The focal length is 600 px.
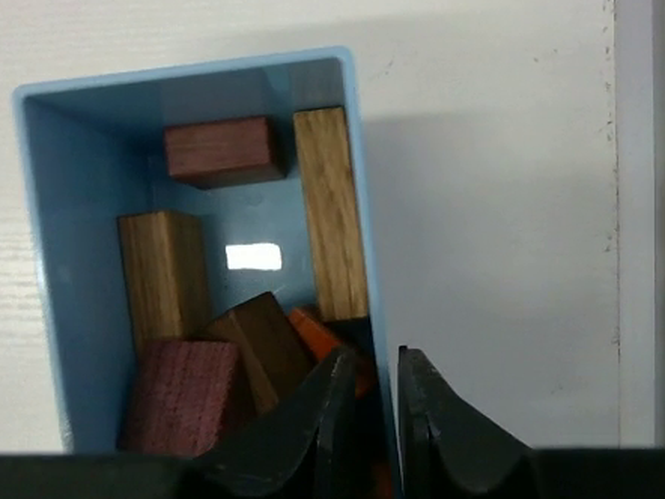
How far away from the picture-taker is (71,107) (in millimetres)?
145

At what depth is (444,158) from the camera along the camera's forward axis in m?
0.202

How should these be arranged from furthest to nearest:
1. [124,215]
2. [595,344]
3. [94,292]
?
[595,344] > [124,215] > [94,292]

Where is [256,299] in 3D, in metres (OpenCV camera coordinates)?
(-0.020, 0.013, 0.157)

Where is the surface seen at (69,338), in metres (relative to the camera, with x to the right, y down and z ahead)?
(-0.060, 0.021, 0.138)

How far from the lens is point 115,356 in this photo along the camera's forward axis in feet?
0.520

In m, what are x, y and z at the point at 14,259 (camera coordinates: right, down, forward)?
(-0.108, 0.004, 0.209)

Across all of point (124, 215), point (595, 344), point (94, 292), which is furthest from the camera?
point (595, 344)

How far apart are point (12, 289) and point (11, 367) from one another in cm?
2.7

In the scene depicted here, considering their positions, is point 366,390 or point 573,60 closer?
point 366,390

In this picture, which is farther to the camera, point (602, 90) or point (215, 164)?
point (602, 90)

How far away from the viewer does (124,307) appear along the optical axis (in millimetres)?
168

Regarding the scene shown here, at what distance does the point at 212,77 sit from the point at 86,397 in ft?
0.262

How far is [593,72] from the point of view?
0.655 ft

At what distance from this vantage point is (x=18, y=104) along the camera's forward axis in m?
0.133

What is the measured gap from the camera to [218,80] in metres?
0.139

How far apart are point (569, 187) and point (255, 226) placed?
4.23 inches

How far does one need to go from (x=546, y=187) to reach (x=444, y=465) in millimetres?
150

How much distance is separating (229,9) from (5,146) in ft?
0.293

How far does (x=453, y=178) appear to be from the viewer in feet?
0.661

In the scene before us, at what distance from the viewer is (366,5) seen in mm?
205

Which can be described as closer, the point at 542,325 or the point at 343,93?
the point at 343,93

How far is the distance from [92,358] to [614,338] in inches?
6.46
